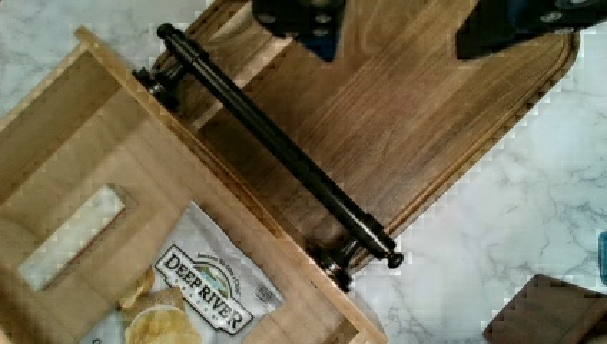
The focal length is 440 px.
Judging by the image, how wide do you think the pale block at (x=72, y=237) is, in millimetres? Somewhere near 29 mm.
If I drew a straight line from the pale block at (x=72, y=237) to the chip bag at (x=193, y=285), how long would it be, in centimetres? 12.2 cm
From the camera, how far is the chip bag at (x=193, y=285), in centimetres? The chip bag at (x=193, y=285) sits about 40.3 cm away.
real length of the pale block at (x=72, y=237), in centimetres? Around 11.4 cm long.
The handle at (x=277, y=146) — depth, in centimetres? Somewhere near 38.8 cm.
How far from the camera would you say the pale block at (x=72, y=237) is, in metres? 0.410 m.
